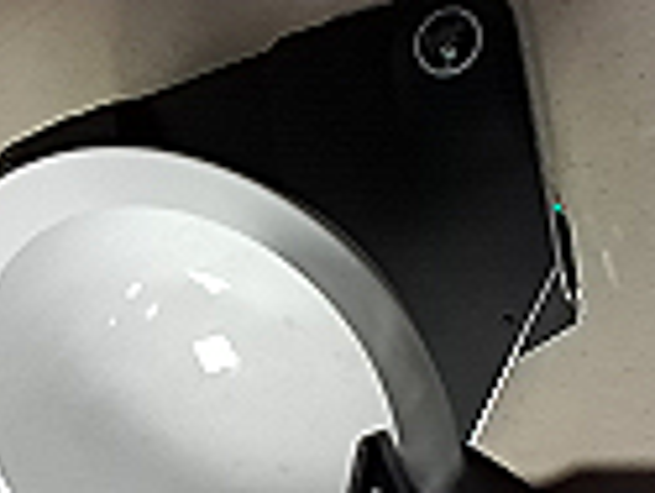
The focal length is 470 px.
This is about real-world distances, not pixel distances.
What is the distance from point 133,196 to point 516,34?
34.2cm

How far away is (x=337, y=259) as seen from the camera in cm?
13.8

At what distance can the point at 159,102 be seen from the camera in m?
0.578

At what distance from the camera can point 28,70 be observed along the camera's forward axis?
920 mm

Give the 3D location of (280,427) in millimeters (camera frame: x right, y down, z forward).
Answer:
(-16, 63, 165)

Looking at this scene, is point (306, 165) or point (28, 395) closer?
point (28, 395)

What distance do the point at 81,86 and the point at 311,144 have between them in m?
0.663

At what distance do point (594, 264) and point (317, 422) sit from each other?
60.4 cm

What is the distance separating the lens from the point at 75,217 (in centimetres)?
15.7

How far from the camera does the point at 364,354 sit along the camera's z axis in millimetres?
138

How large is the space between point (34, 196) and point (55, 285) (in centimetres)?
3.2

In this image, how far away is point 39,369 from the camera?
171 mm

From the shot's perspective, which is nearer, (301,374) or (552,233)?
(301,374)

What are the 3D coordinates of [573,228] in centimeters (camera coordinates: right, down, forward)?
(33.6, -2.5, 63.8)

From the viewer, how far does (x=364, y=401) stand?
0.144 m

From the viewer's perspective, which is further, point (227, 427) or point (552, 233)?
point (552, 233)

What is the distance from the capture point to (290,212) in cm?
13.9
